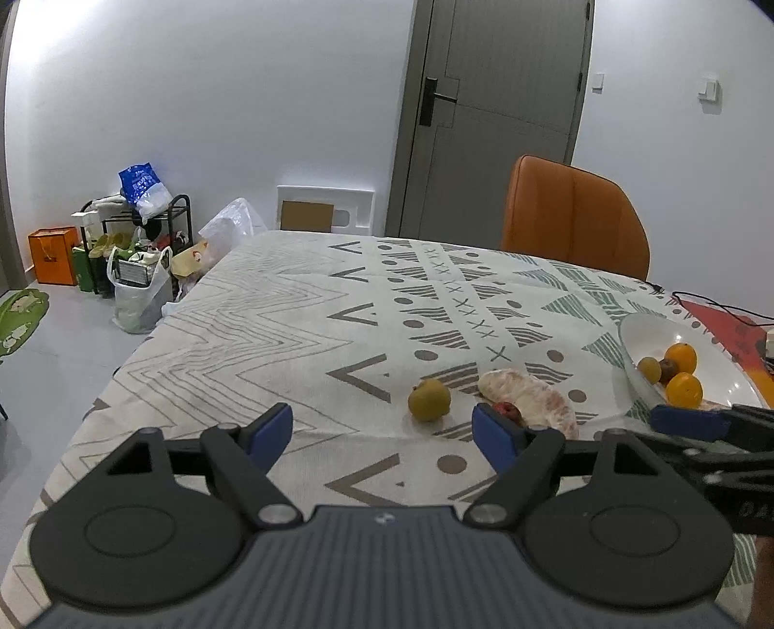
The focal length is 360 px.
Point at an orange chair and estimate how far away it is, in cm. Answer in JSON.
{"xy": [571, 218], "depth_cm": 76.7}
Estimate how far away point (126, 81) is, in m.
1.16
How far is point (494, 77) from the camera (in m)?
1.32
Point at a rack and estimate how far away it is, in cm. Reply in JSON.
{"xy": [187, 216], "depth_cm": 155.7}
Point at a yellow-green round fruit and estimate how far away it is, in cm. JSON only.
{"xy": [429, 399], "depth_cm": 22.0}
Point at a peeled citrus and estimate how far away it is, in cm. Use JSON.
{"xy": [527, 402], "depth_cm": 23.3}
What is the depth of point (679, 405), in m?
0.23
